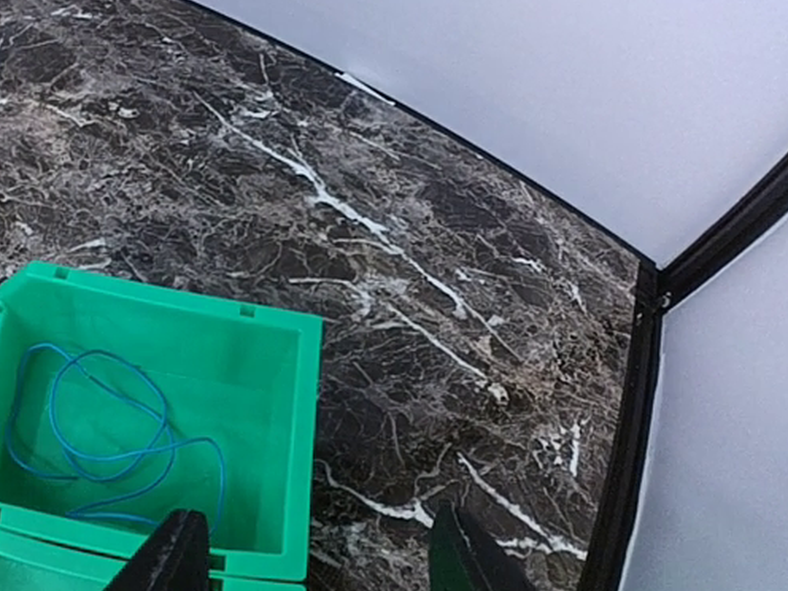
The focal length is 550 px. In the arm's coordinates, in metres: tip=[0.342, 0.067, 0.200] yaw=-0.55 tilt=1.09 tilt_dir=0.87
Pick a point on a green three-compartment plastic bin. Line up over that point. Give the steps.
Green three-compartment plastic bin: pixel (234, 364)
Going straight down, the gripper lands at: (243, 564)
Gap right in the image ~ -0.003 m
Gap up in the image ~ 0.105 m
Image right, in the arm's axes = (cos(yaw), sin(yaw)) = (cos(-0.55), sin(-0.55)) = (0.853, -0.523)
Image up, in the arm's axes = (-sin(yaw), cos(yaw)) = (0.523, 0.853)
Move = gap right * image right + gap up * image up = -0.003 * (0.853, -0.523) + 0.105 * (0.523, 0.853) = (0.052, 0.091) m
New position = tip + move = (0.342, 0.067) + (0.052, 0.091) = (0.394, 0.158) m
Length of the move = sqrt(0.052**2 + 0.091**2) = 0.105 m
Lined up before moving (within 0.02 m)? 0.105 >= 0.02, so no
